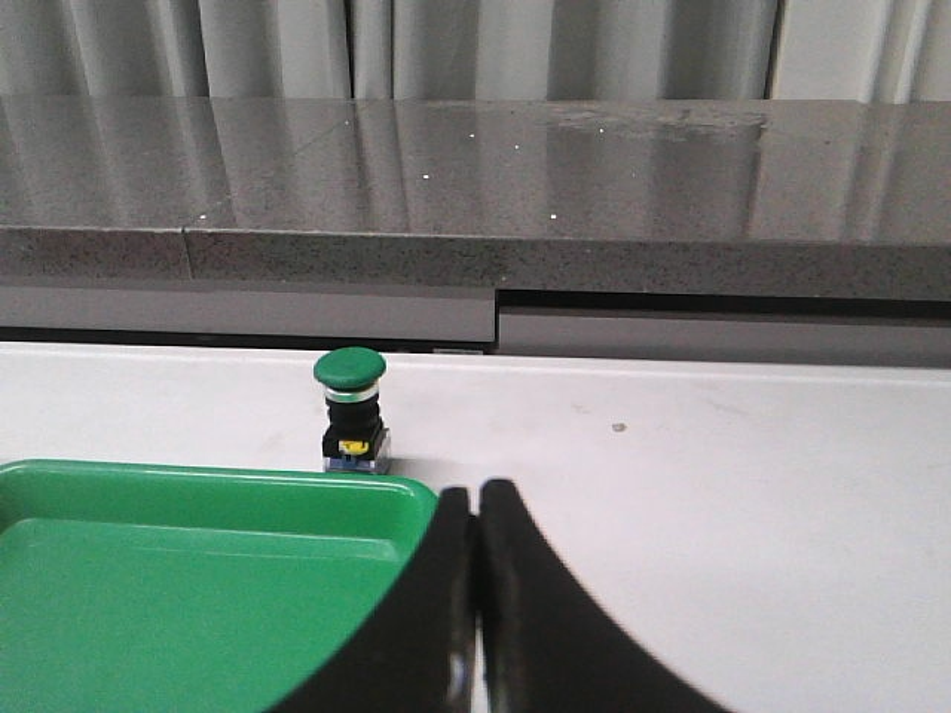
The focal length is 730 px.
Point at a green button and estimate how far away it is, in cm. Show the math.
Location: (351, 367)
Opposite edges: (314, 368), (385, 368)
Size in the image = 385 - 314 = 71 px
Real size ≈ 3.7 cm
Distance = focal length · real size / size in the image = 730 · 3.7 / 71 = 38.0 cm
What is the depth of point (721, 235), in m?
0.505
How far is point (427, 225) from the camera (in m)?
0.536
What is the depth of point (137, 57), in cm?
104.3
